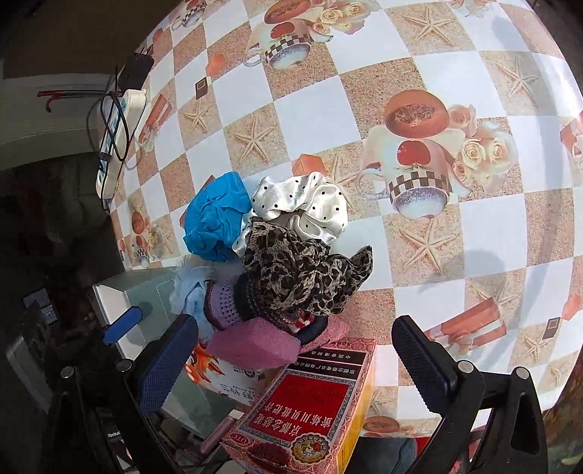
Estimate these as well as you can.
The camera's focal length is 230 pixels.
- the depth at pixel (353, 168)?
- Its depth is about 0.18 metres.
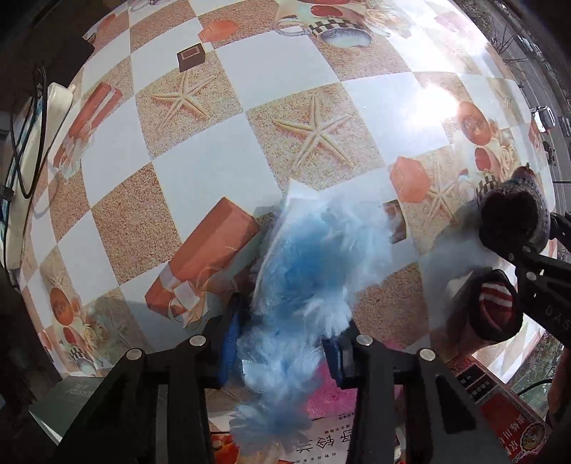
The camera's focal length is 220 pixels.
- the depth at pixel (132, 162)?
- Its depth is about 0.11 metres.
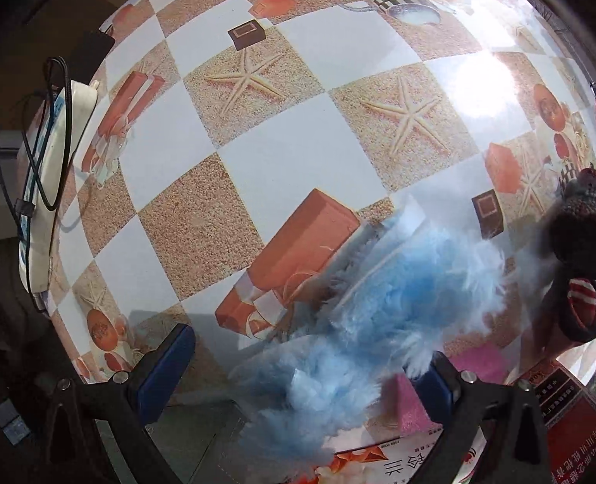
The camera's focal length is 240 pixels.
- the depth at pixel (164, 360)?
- Its depth is about 0.08 metres.
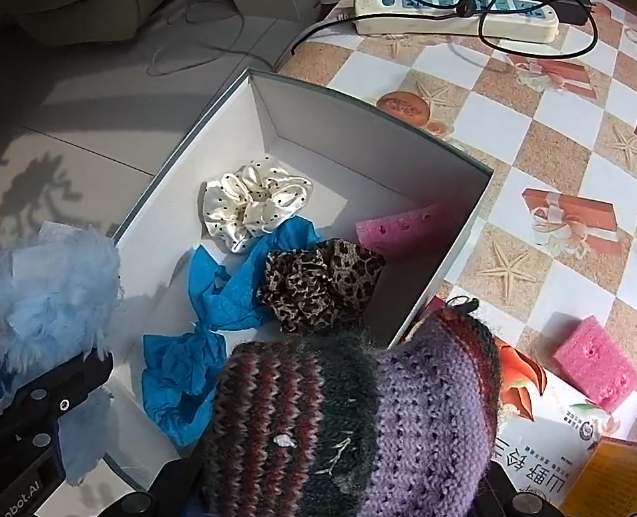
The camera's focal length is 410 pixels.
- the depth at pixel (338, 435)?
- Its depth is about 0.08 metres.
